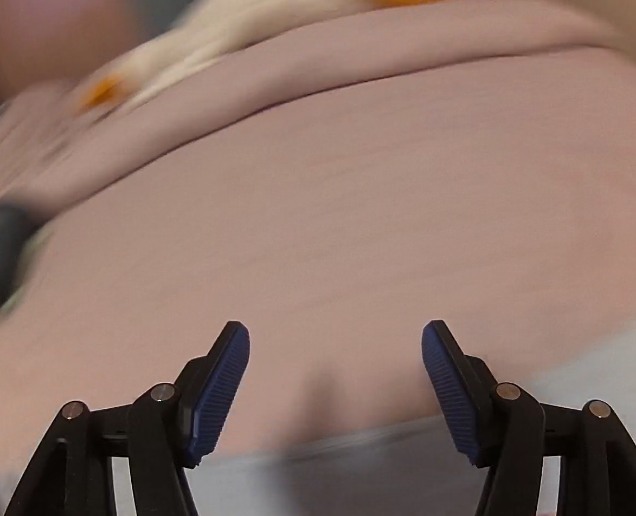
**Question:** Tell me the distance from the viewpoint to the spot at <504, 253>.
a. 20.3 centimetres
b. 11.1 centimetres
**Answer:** a.

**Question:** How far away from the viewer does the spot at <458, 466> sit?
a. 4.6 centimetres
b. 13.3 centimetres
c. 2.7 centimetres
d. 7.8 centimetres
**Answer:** b.

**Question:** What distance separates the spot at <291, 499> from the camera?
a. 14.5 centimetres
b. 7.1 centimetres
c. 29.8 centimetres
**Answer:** a.

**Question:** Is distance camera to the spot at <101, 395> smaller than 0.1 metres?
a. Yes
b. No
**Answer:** b.

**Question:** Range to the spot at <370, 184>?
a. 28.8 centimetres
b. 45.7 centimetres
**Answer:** a.

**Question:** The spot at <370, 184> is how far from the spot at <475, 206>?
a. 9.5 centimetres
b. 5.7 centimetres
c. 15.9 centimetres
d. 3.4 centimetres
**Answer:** a.

